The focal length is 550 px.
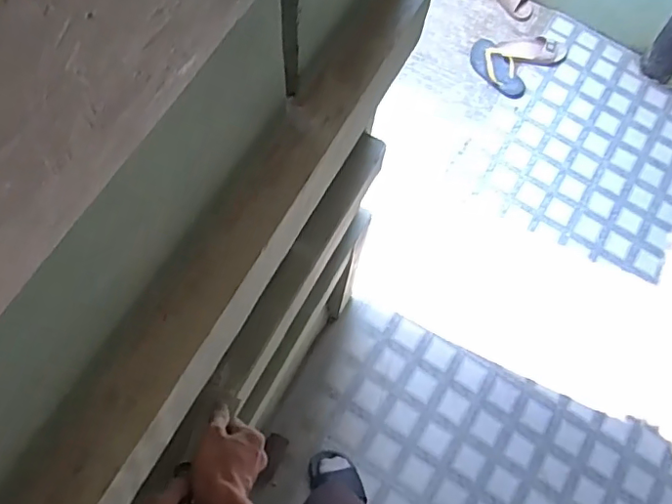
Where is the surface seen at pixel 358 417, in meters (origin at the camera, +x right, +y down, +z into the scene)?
(0.061, 0.433, 1.434)

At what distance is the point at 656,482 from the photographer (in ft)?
4.63

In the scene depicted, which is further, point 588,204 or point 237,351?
point 588,204

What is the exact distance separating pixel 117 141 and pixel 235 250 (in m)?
0.22

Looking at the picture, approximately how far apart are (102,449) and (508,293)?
1468 mm

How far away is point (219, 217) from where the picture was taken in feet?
1.29

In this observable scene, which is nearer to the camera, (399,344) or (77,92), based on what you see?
(77,92)

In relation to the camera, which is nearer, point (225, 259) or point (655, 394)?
point (225, 259)

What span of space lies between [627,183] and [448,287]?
63.2 cm

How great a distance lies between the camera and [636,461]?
1422mm

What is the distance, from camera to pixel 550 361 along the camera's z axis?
1583 millimetres

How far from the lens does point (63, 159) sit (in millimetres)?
157

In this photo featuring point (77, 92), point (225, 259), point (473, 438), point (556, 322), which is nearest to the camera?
point (77, 92)

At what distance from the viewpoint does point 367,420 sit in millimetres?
1435

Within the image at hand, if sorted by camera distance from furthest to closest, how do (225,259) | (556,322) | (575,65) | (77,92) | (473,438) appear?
(575,65), (556,322), (473,438), (225,259), (77,92)

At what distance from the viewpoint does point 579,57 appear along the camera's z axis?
5.863 ft

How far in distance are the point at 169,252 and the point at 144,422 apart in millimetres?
110

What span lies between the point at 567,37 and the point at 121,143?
1951mm

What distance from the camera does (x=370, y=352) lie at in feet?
4.88

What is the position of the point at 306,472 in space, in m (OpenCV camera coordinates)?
(-0.074, 0.548, 1.367)

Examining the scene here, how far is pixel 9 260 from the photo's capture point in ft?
0.52

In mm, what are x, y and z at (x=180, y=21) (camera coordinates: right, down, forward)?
(-49, -73, 175)

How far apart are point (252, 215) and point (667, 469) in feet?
4.93
